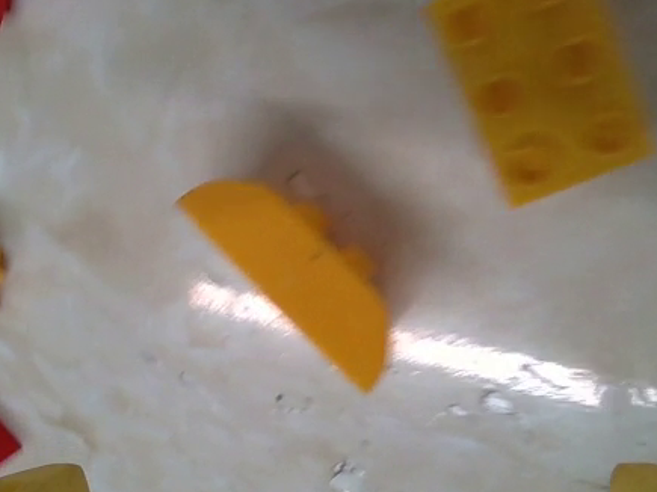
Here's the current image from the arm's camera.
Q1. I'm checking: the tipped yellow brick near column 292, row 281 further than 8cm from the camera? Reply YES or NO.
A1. YES

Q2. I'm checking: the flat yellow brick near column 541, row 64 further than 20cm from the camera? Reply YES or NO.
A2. NO

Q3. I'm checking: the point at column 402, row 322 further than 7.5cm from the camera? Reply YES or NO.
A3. YES

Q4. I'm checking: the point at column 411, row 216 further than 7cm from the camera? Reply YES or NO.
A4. YES

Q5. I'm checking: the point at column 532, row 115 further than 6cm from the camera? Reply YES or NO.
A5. YES

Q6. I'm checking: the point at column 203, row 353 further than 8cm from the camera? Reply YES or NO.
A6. YES

